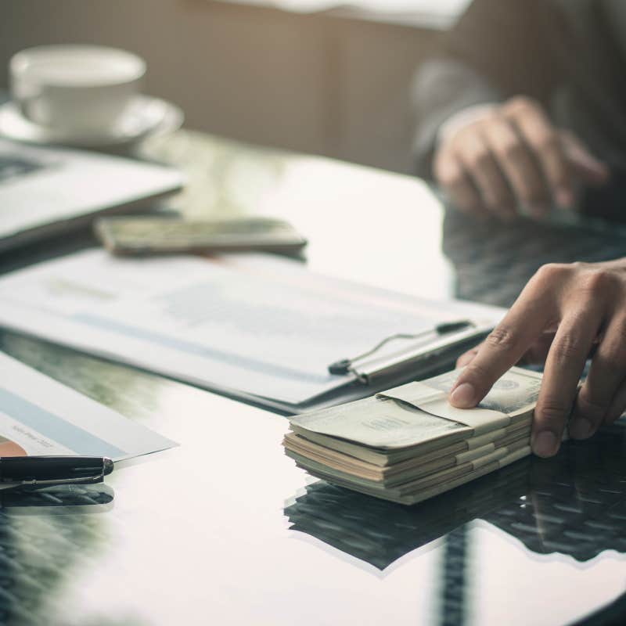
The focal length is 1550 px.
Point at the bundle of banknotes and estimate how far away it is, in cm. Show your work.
Position in the image: (417, 437)
Edge pixels: (290, 456), (530, 419)
Size in pixels = sqrt((530 - 290)^2 + (456 - 419)^2) = 243 px
Actual size: about 13.3 cm
Depth = focal length * actual size / size in pixels = 1550 * 13.3 / 243 = 84.8 cm
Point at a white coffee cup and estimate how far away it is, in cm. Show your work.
Position in the image: (74, 85)
Edge pixels: (10, 85), (138, 85)
Size in pixels = 138 - 10 = 128 px
Actual size: about 11.6 cm
Depth = focal length * actual size / size in pixels = 1550 * 11.6 / 128 = 140.5 cm
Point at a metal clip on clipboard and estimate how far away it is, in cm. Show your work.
Position in the image: (398, 357)
Edge pixels: (329, 372), (473, 322)
Size in pixels = sqrt((473 - 329)^2 + (372 - 322)^2) = 152 px
Actual size: about 9.4 cm
Depth = focal length * actual size / size in pixels = 1550 * 9.4 / 152 = 95.9 cm
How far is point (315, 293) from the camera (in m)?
1.081
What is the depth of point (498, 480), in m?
0.863
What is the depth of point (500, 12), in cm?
168.5
